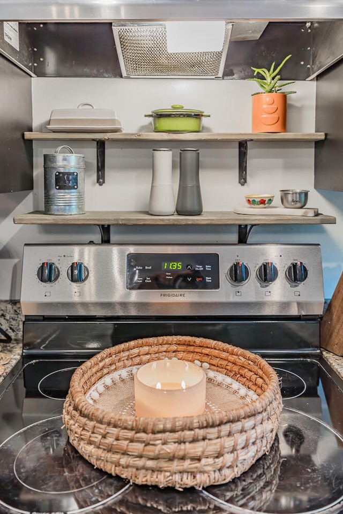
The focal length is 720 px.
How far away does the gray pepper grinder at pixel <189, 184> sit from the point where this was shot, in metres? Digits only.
1.85

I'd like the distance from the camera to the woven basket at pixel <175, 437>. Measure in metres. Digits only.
1.27

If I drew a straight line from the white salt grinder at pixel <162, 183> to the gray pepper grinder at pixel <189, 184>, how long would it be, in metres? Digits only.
0.07

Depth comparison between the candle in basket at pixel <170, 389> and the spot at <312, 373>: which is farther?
spot at <312, 373>

